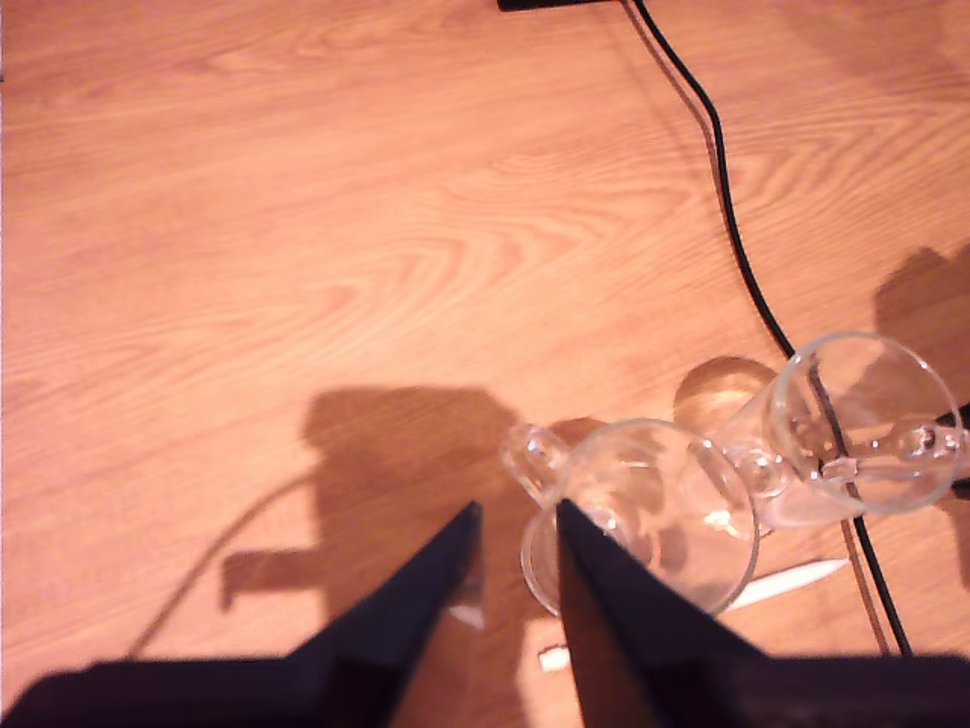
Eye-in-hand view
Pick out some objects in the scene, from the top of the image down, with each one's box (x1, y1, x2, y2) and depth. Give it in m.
- black cable: [809, 361, 912, 657]; 0.315 m
- white pen: [726, 558, 849, 611]; 0.311 m

